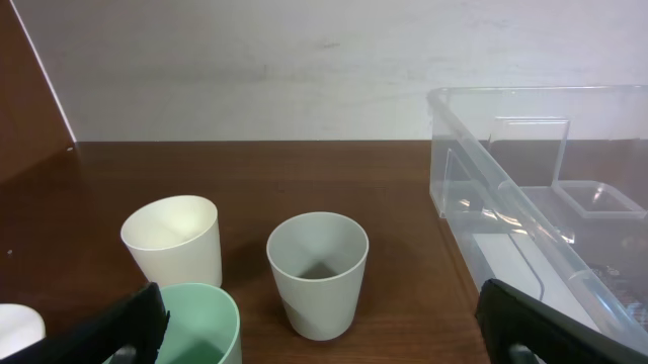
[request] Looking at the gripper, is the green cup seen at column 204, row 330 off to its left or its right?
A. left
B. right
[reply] A
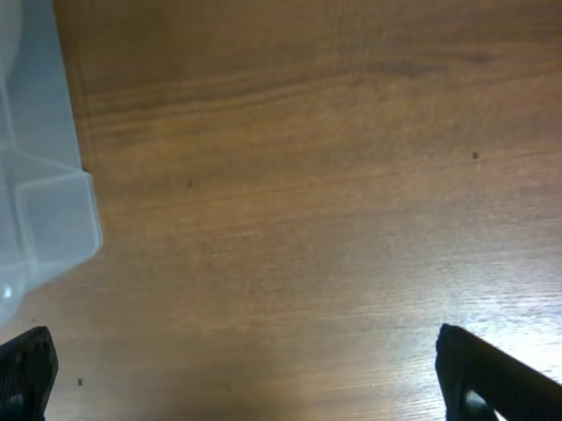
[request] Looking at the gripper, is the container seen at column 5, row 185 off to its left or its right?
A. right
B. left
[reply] B
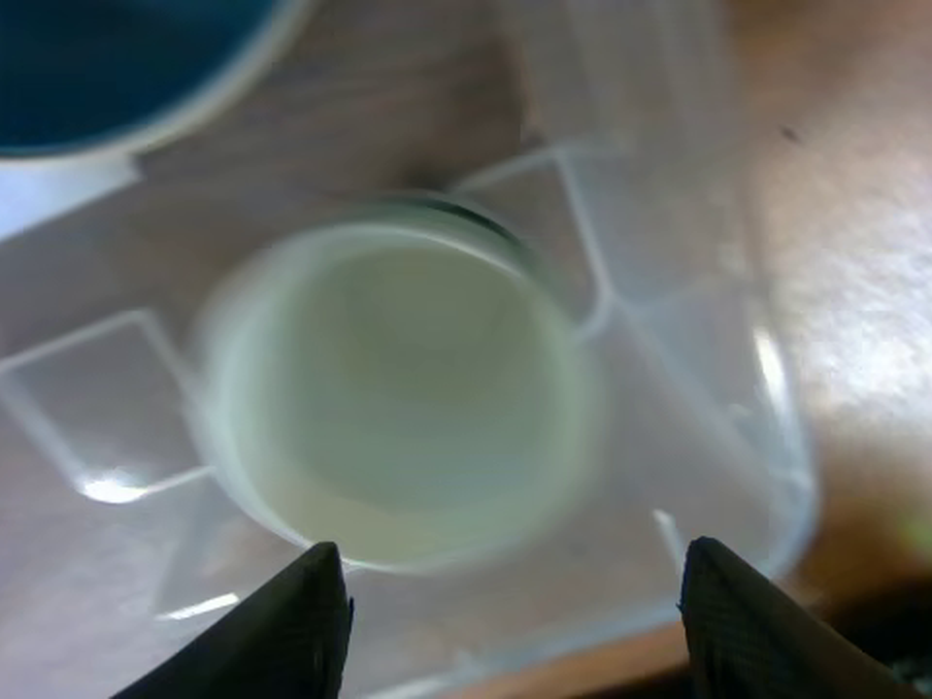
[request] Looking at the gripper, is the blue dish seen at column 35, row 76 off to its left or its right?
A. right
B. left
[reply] B
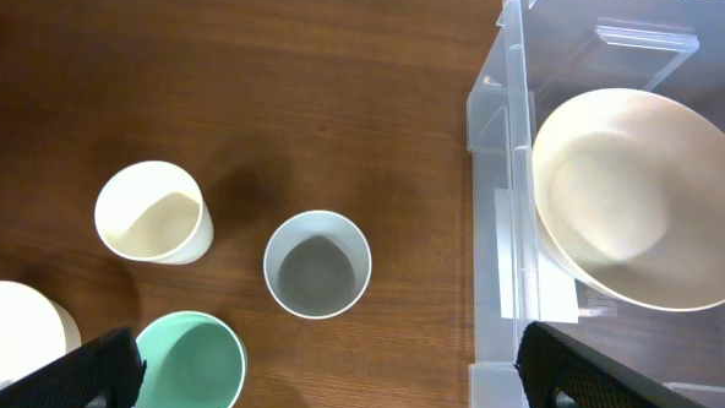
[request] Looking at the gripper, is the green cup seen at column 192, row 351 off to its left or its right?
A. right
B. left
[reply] B
